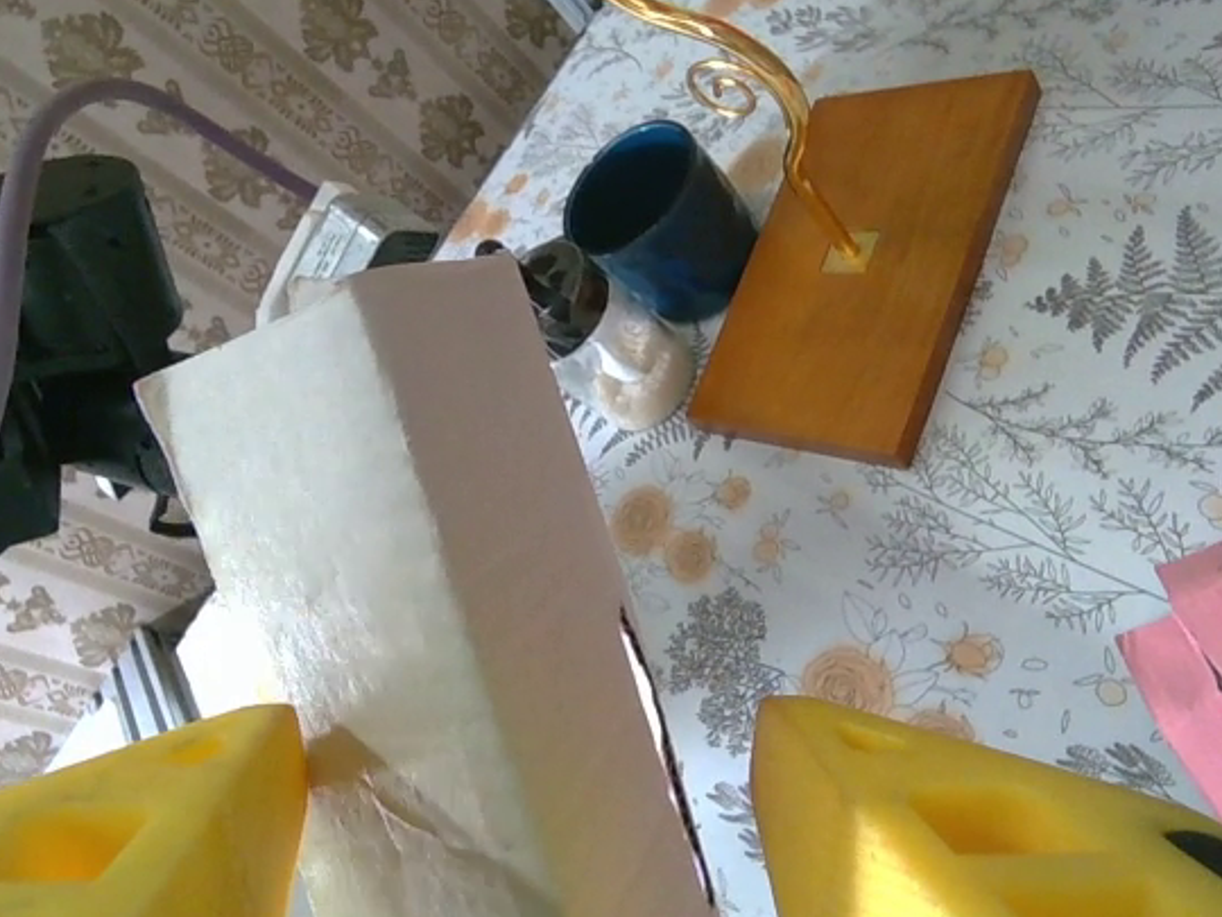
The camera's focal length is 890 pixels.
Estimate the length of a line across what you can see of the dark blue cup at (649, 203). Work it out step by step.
Physical size ~ 11.0 cm
Edge pixels: (597, 157), (736, 280)
Size in the image = sqrt((736 - 597)**2 + (280 - 157)**2) = 186 px
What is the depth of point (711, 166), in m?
0.477
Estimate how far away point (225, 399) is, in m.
0.088
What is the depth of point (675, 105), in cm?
63.9
